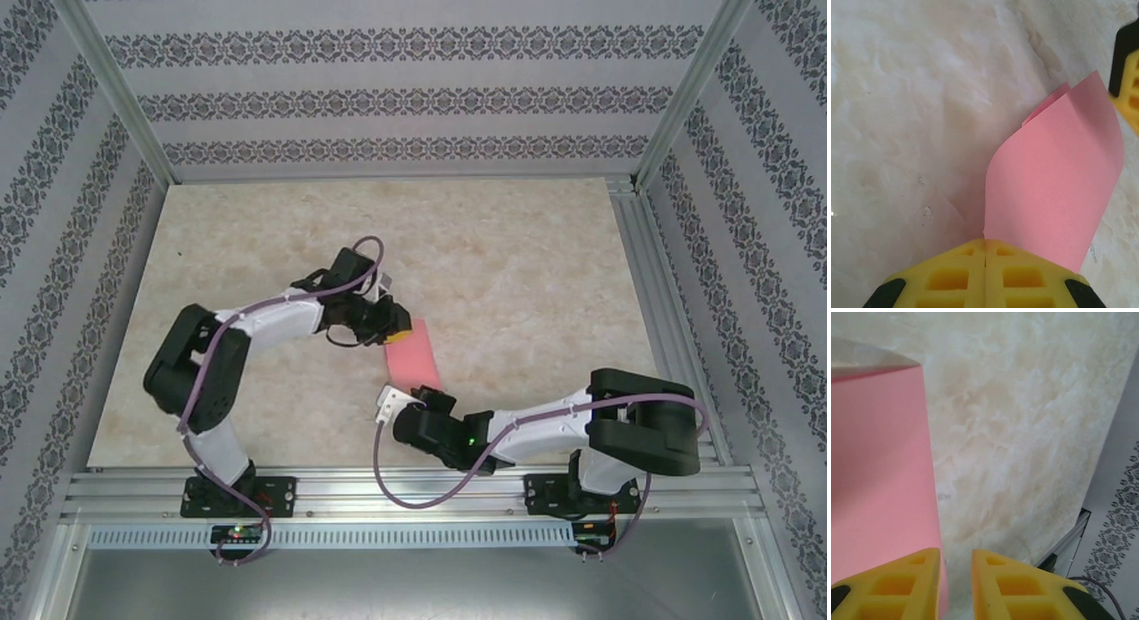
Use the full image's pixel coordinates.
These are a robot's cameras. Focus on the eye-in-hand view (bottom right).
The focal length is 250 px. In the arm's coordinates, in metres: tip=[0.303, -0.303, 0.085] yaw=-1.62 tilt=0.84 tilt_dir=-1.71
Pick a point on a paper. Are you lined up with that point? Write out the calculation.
Paper: pixel (843, 478)
Going straight down, the gripper lands at: (871, 497)
Offset right in the image ≈ -0.012 m
Offset up in the image ≈ 0.015 m
Image right, in the arm's axes = (cos(yaw), sin(yaw)) = (cos(-1.62), sin(-1.62)) = (-0.049, -0.999)
Image up, in the arm's axes = (-sin(yaw), cos(yaw)) = (0.999, -0.049)
Move = offset right × image right + offset up × image up = -0.012 × (-0.049, -0.999) + 0.015 × (0.999, -0.049) = (0.016, 0.011) m
Target = tip + move = (0.303, -0.303) + (0.016, 0.011) = (0.319, -0.292) m
Length of the move = √(0.016² + 0.011²) = 0.019 m
Lined up (within 0.02 m)? 0.019 < 0.02, so yes
